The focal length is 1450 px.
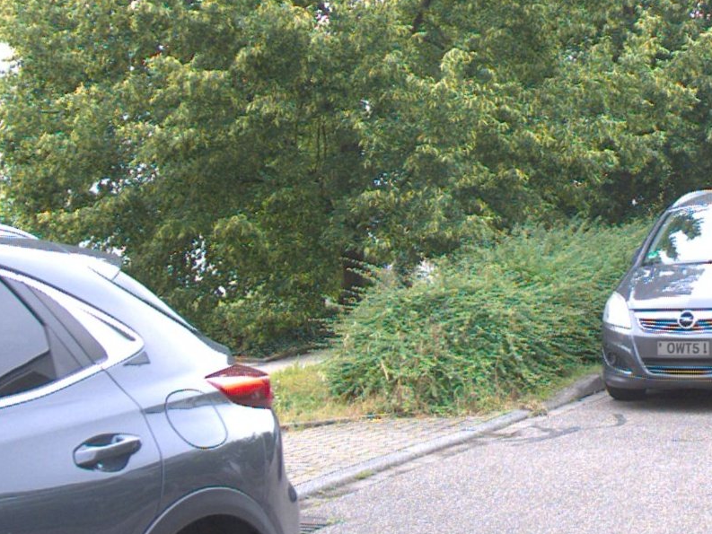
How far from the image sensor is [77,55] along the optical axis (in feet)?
52.4

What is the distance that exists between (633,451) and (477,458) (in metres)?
0.98

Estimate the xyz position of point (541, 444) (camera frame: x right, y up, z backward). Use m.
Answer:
(1.24, -1.12, -9.64)

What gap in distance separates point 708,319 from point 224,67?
733cm

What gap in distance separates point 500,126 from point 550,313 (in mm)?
3208

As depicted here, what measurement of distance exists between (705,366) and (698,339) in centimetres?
23

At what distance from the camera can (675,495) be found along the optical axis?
25.2ft

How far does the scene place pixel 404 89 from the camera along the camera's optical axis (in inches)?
579

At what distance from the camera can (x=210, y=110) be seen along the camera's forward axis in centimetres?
1429

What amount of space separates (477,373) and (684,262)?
1851mm

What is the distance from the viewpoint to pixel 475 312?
467 inches

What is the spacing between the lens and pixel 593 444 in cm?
951

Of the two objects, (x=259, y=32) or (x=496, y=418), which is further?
(x=259, y=32)

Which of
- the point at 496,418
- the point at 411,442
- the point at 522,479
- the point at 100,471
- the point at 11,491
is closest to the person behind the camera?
the point at 11,491

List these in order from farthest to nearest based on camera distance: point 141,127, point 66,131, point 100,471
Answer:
point 66,131
point 141,127
point 100,471

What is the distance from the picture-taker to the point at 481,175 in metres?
14.4

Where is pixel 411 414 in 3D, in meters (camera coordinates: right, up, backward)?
(0.43, -1.08, -11.22)

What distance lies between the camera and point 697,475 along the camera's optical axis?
8112mm

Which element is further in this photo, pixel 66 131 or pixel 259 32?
pixel 66 131

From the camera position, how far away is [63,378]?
3452mm

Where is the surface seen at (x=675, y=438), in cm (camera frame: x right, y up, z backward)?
(216, -110, -976)

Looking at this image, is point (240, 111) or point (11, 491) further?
point (240, 111)

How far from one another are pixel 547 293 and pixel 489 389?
1.53 meters
